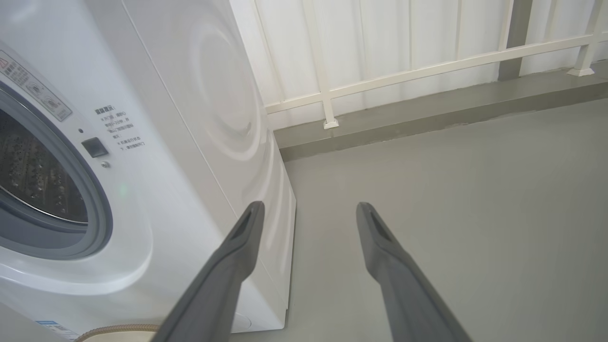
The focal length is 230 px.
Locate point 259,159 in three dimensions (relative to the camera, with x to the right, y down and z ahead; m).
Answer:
(-0.102, -0.065, 0.533)

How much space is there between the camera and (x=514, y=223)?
574 millimetres

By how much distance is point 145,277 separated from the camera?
14.92 inches

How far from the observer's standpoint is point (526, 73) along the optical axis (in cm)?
112.5

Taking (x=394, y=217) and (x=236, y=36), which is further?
(x=394, y=217)

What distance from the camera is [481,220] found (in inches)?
23.99

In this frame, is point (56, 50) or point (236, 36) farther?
point (236, 36)

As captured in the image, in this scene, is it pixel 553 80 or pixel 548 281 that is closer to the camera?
pixel 548 281

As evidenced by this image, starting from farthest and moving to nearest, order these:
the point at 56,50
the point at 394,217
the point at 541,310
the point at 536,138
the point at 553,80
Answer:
the point at 553,80
the point at 536,138
the point at 394,217
the point at 541,310
the point at 56,50

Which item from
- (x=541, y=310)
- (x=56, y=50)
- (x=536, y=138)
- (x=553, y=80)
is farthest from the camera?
(x=553, y=80)

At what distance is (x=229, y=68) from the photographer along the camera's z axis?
1.494 ft

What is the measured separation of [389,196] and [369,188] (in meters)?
0.09

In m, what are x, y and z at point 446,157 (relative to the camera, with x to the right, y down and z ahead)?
(0.538, -0.115, 0.876)

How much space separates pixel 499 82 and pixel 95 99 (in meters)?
1.57

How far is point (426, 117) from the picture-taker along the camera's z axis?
3.409 feet

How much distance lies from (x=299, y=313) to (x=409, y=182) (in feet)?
1.86

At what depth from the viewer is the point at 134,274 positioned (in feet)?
1.29

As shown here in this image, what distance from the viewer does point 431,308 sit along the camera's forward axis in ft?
0.20

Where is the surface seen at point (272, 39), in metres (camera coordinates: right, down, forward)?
(-0.137, -0.661, 1.032)

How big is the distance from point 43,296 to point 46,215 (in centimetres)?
16.2

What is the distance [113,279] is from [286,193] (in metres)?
0.46

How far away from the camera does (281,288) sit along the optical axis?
0.51 m

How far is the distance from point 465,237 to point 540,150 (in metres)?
0.51
